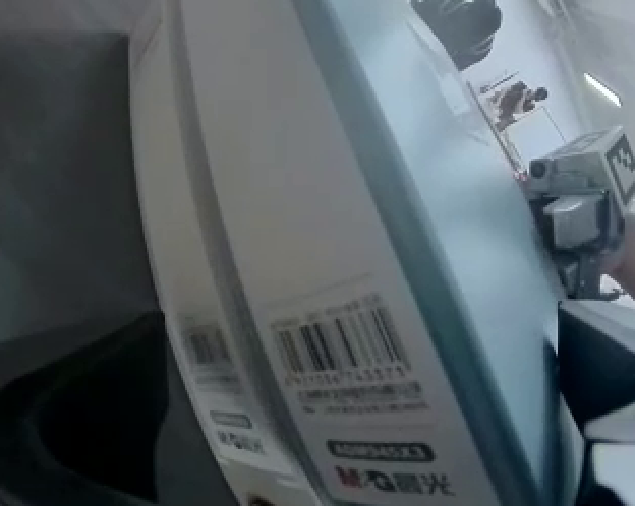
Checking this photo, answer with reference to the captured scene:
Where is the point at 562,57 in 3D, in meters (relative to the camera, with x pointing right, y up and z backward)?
(4.386, 3.298, -3.630)

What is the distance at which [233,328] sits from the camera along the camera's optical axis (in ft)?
0.26

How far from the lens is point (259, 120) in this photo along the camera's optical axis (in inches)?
2.48

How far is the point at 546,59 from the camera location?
3.67 meters

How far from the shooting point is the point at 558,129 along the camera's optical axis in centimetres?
430.0

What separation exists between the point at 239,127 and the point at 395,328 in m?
0.06

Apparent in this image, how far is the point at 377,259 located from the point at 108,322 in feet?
0.43

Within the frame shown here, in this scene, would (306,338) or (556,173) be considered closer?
(306,338)

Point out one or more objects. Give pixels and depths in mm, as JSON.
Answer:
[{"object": "barcode label", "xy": [351, 370], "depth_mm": 55}]

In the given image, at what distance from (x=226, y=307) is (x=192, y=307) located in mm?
20

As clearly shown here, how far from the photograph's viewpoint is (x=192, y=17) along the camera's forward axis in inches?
3.19

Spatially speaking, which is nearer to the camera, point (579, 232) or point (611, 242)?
point (579, 232)

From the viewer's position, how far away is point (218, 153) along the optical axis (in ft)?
0.25

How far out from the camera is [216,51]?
73mm

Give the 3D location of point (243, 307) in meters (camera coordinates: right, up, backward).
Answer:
(-0.017, -0.013, -0.075)

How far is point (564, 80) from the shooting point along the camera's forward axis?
3.84 meters

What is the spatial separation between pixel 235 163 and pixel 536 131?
20.377 ft

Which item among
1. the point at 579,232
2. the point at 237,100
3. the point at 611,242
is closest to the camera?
the point at 237,100
